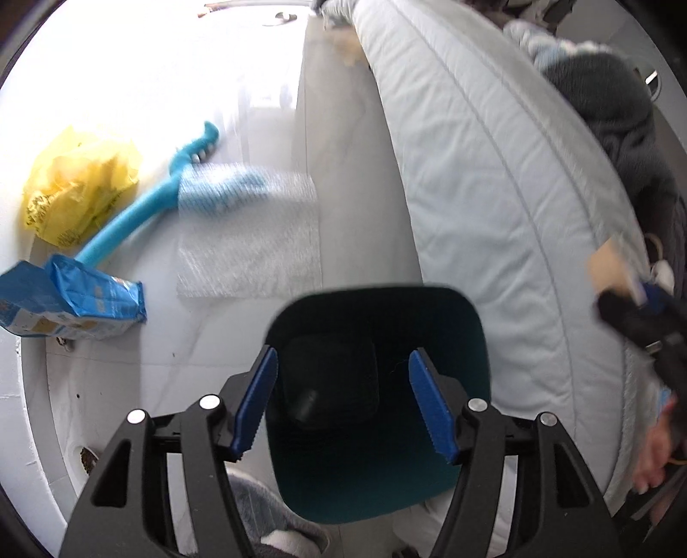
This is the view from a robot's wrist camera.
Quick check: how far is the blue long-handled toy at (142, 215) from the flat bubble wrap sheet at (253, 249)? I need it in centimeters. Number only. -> 26.3
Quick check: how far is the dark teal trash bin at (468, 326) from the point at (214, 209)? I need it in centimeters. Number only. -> 49.5
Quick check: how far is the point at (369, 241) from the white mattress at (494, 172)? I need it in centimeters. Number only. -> 35.5
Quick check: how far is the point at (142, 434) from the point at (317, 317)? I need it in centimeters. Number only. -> 17.8
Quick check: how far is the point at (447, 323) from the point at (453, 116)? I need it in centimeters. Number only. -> 25.9
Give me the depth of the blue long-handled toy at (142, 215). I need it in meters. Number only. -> 0.417
